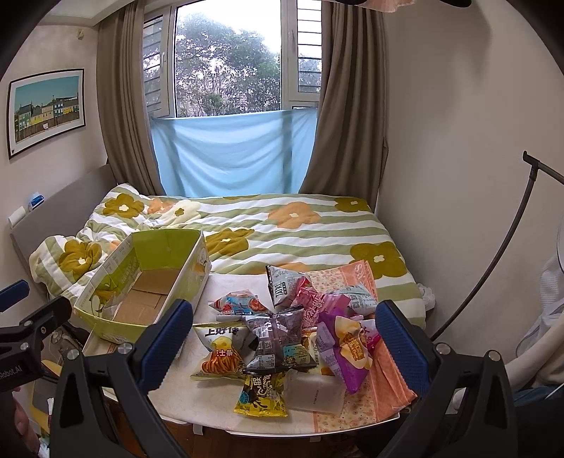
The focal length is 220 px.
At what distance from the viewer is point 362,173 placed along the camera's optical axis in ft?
4.529

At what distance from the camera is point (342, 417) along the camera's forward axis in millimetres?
252

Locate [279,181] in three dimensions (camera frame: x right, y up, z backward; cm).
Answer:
(-2.5, 44.5, -158.8)

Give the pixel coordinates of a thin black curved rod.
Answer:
(489, 267)

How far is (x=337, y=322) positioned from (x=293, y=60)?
164.4 centimetres

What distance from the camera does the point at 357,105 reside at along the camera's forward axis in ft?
3.833

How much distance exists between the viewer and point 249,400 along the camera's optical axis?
26.1 centimetres

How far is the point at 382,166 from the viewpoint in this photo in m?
1.327

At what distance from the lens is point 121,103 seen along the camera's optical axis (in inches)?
42.01

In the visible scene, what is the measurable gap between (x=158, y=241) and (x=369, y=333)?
0.564 m

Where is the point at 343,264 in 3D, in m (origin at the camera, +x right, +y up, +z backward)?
(0.241, -0.091, -0.824)

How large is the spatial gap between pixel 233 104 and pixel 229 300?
1.486 metres

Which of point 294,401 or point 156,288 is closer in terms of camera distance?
point 294,401

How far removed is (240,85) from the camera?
4.153 ft

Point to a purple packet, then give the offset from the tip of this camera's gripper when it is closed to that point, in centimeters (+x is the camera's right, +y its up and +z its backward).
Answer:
(344,348), offset (8.4, -11.2, -13.4)

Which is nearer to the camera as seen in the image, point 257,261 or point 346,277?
point 346,277

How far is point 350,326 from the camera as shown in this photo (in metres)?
0.279

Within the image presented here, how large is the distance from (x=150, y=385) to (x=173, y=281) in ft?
1.650

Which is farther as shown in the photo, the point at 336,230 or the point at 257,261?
the point at 336,230

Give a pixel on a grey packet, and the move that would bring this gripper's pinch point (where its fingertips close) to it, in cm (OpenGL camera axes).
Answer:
(278, 342), offset (-0.6, -11.2, -16.4)

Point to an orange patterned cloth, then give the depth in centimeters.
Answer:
(376,383), 28.8 centimeters
